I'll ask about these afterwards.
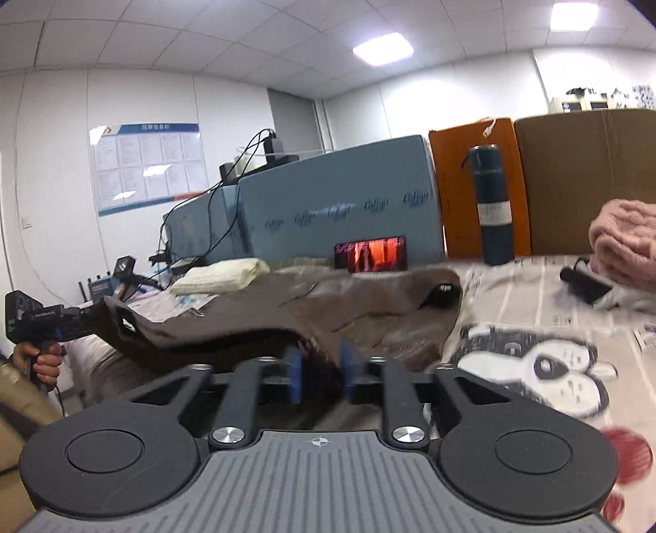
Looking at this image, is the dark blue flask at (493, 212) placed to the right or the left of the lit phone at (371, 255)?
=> right
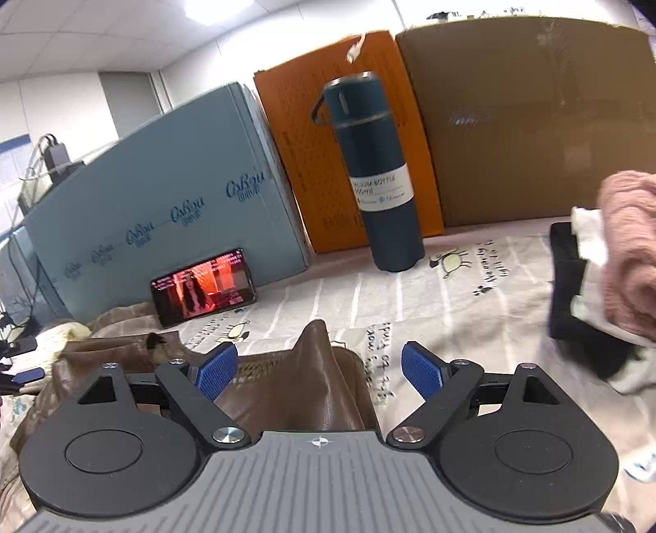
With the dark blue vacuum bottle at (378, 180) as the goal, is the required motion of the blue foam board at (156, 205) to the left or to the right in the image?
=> right
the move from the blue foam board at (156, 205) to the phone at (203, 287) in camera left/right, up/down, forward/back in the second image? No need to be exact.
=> 60 millimeters right; 110 millimeters down; 35 millimeters forward
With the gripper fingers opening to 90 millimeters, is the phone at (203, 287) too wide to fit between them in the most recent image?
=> nope
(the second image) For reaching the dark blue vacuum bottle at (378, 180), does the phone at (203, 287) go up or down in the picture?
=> up
